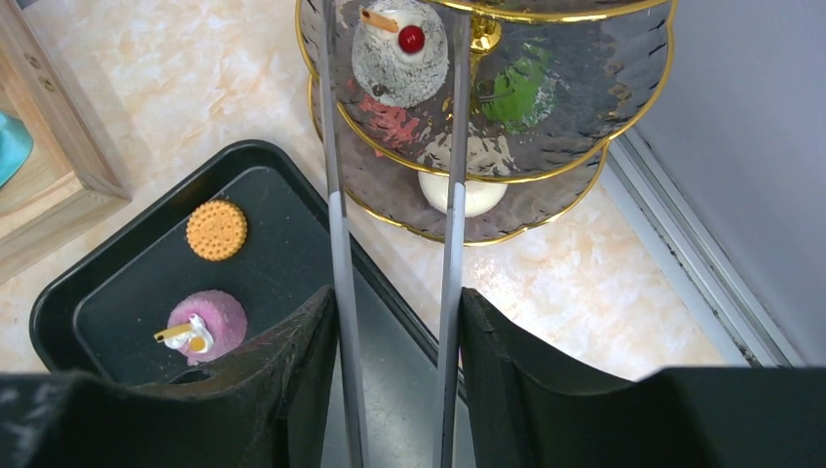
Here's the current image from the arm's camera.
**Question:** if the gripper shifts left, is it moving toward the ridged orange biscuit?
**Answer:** Yes

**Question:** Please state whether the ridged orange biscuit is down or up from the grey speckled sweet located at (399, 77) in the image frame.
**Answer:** Down

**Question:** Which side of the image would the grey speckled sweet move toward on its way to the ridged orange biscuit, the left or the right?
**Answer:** Left

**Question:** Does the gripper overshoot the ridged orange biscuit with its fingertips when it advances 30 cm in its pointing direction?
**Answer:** Yes

